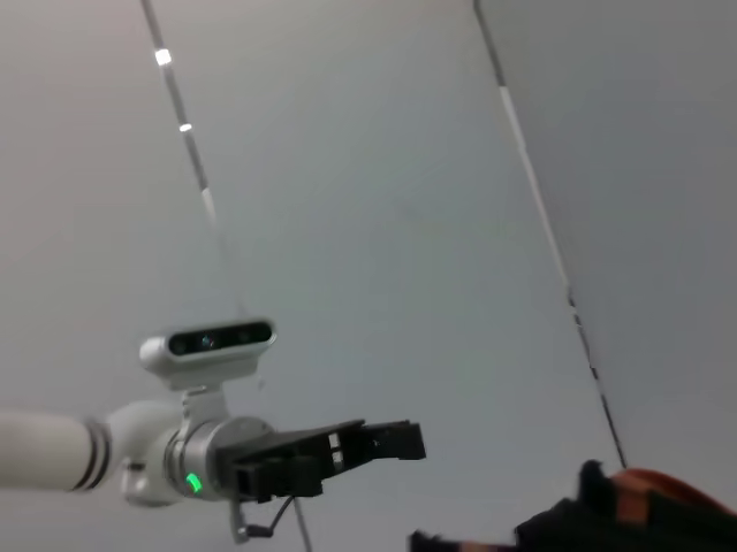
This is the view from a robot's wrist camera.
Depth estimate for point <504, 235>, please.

about 900 millimeters

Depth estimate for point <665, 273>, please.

about 736 millimeters

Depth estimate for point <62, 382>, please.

about 772 millimeters

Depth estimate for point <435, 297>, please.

about 875 millimeters

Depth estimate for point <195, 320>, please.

about 807 millimeters

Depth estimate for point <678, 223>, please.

about 698 millimeters

